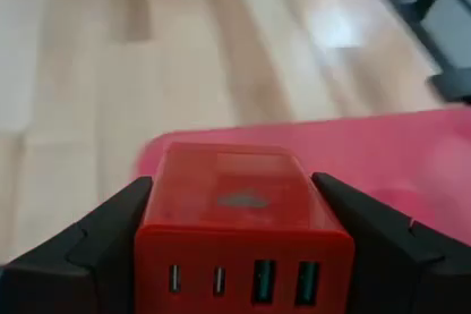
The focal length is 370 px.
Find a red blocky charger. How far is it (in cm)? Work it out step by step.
Position in the image: (243, 218)
Opposite edges: (136, 235), (348, 235)
Apparent size = 348 - 136 = 212 px
Real size ≈ 4.1 cm
Depth = focal length * real size / apparent size = 370 * 4.1 / 212 = 7.2 cm
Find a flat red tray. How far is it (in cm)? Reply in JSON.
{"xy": [426, 176], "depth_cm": 22.0}
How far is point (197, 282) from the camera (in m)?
0.071
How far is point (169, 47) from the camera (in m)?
0.293
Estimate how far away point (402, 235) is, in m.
0.069
